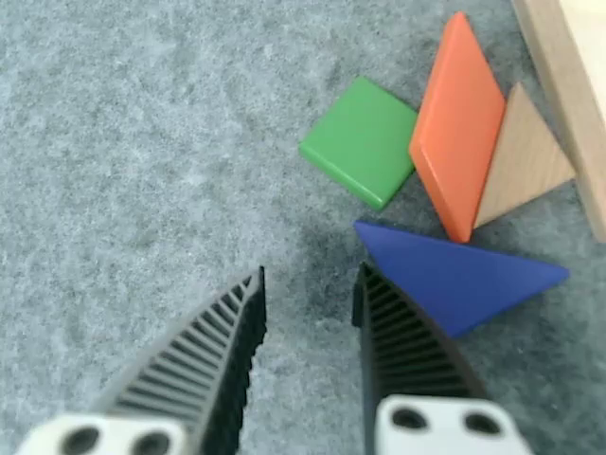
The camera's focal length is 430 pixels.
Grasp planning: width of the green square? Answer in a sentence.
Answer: It measures about 0.033 m.
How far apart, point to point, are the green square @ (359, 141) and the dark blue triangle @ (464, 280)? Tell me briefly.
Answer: About 0.051 m apart.
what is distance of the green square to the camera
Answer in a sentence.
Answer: That's 0.133 m.
